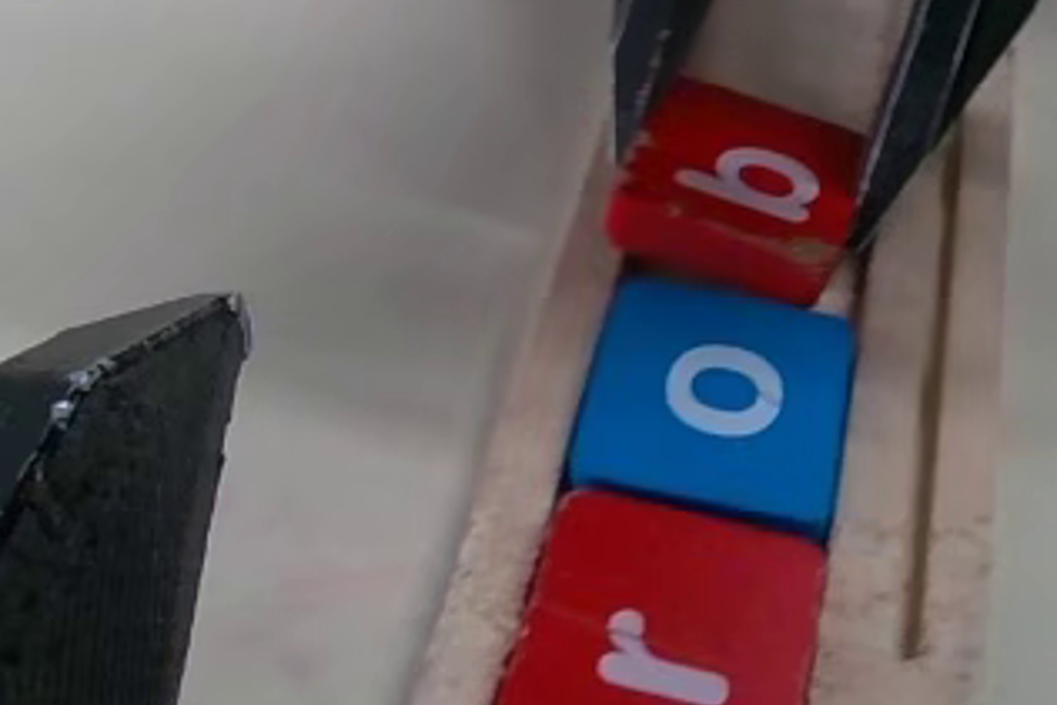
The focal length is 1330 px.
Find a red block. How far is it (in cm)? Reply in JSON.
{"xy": [657, 676], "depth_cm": 13.7}
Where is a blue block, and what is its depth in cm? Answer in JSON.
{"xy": [717, 392], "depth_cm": 16.0}
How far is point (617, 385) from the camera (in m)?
0.161
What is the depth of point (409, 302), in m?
0.179
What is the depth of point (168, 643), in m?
0.087
